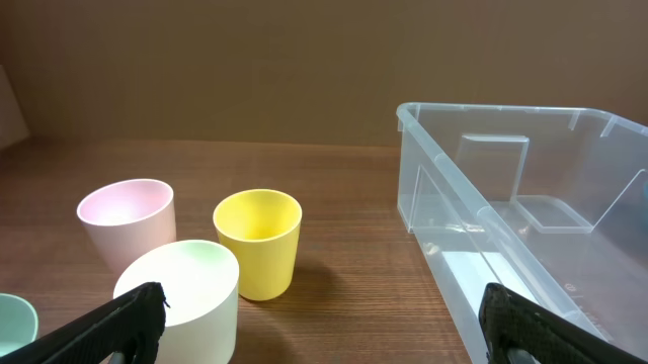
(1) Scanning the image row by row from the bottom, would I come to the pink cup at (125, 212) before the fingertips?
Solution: No
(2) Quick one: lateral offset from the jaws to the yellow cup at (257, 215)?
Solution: Left by 2.6 inches
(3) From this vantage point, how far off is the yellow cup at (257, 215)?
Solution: Roughly 12.9 inches
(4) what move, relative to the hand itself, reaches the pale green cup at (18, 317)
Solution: Left by 8.9 inches, down by 4.9 inches, forward by 4.0 inches
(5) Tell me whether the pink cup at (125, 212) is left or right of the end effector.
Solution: Left
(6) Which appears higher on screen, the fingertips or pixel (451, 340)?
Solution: The fingertips
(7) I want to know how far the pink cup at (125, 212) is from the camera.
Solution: Roughly 12.4 inches
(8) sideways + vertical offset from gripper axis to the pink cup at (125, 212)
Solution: Left by 7.6 inches, down by 3.7 inches
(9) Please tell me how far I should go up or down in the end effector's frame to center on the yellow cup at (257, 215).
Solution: Down by 4.0 inches
